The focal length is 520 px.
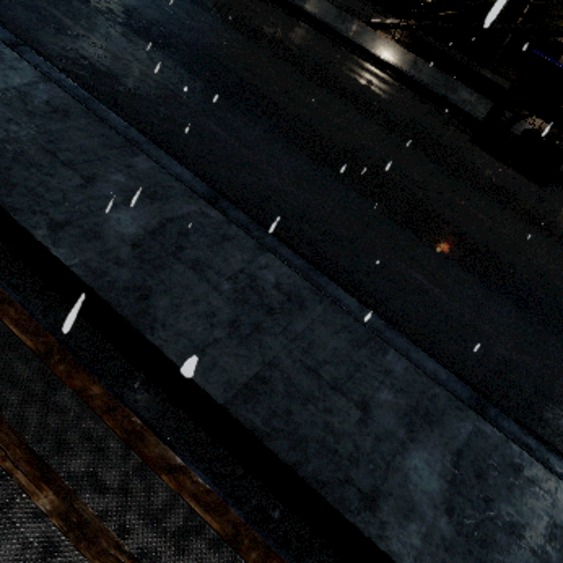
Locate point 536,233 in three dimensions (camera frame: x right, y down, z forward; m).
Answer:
(6.28, -1.21, 12.29)

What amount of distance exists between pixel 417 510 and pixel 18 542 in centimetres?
396

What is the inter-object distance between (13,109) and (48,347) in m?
5.54

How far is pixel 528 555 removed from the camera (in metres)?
5.83

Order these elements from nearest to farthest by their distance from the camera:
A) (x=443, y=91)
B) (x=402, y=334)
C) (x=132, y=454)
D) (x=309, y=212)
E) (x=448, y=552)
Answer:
(x=132, y=454), (x=448, y=552), (x=402, y=334), (x=309, y=212), (x=443, y=91)

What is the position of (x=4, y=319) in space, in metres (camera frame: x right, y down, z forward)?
(-2.19, 0.28, 4.38)

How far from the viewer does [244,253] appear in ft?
25.4

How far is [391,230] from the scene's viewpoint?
10.1 m

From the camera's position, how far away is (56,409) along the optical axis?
13.3ft

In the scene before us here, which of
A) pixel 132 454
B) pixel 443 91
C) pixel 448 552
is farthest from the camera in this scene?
pixel 443 91

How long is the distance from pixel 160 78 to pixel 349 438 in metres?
8.69

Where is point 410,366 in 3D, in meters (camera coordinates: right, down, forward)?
(1.82, 1.15, 7.25)

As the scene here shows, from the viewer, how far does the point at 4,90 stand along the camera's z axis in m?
8.50

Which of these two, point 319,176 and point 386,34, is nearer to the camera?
point 319,176

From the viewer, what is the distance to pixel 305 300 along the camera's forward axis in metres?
7.46

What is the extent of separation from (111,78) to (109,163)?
335cm

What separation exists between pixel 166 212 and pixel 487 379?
550cm

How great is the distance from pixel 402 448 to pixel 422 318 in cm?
277

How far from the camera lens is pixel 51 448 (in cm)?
385

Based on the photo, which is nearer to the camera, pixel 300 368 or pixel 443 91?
pixel 300 368

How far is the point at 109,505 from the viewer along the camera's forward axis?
3722mm

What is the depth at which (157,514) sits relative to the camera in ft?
12.4

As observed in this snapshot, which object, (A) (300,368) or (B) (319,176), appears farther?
(B) (319,176)
